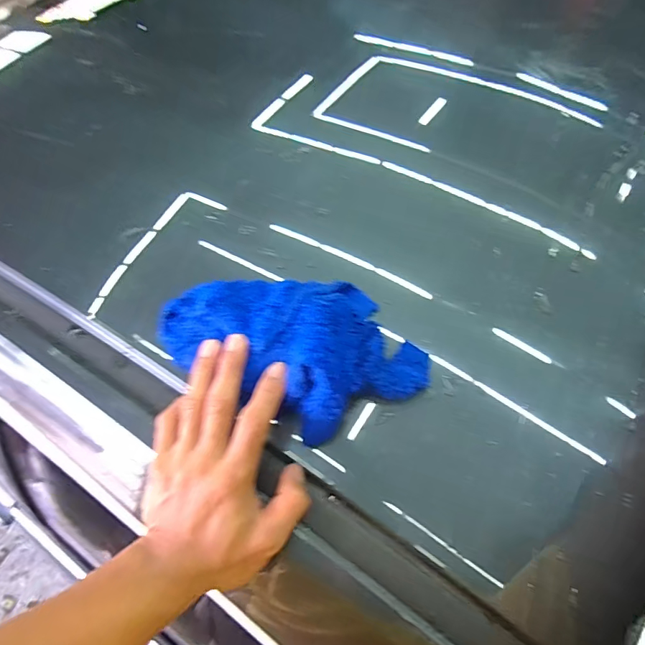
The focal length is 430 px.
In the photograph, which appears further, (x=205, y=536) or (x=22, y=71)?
(x=22, y=71)

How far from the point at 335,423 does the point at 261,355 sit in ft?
0.246

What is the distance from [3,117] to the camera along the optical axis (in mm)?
1069

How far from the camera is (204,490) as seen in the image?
305 millimetres

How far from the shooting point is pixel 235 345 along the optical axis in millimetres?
334

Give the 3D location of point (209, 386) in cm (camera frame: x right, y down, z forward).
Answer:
(-8.4, 4.7, 32.4)

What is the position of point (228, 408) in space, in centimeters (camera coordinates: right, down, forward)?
(-6.9, 6.3, 31.9)

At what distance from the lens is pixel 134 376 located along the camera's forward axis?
1.293ft

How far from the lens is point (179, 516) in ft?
1.013

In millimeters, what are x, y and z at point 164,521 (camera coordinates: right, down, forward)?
(-114, 144, 315)

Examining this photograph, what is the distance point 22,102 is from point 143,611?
124.4 centimetres

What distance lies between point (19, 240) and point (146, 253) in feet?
1.404

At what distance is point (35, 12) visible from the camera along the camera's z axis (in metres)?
1.008

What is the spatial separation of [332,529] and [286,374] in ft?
0.430

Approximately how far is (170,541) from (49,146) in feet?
4.068

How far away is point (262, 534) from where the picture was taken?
299mm

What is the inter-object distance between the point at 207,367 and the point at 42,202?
1191mm

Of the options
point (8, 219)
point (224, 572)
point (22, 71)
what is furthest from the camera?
point (8, 219)

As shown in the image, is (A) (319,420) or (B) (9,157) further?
(B) (9,157)

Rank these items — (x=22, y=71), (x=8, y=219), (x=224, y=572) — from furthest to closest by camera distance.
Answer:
(x=8, y=219)
(x=22, y=71)
(x=224, y=572)

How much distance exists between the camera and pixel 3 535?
171.2cm

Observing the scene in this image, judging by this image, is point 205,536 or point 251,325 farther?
point 251,325

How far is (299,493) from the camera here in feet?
1.030
